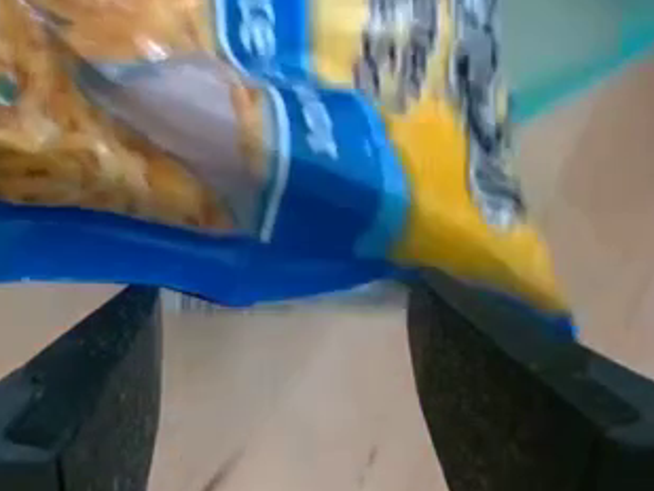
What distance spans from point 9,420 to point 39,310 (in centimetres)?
13.5

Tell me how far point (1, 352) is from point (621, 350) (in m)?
0.212

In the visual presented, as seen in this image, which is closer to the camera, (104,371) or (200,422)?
(104,371)

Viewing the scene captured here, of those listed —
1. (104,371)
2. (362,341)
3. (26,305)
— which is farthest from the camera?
(362,341)

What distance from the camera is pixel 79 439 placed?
0.208 feet

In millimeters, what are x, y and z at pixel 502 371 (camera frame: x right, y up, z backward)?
(19, -14, -79)

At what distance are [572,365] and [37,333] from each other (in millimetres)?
150

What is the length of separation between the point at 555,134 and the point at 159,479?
19.4 centimetres

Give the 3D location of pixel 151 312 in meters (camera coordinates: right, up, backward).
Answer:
(-0.024, -0.009, -0.092)

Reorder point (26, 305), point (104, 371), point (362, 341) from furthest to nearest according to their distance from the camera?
point (362, 341) → point (26, 305) → point (104, 371)

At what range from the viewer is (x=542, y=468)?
7.3 centimetres

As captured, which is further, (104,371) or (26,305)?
(26,305)

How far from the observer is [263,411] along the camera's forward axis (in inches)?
8.15

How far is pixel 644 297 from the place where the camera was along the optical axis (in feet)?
0.914

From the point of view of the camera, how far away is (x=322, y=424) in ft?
0.702

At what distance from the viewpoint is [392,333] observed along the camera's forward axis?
0.231m

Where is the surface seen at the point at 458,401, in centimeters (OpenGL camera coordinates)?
(1.6, -1.9, -9.1)

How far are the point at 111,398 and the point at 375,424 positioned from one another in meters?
0.158

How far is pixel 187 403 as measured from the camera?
0.198m

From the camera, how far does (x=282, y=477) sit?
0.205 metres

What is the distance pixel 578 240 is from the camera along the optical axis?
27.1 centimetres
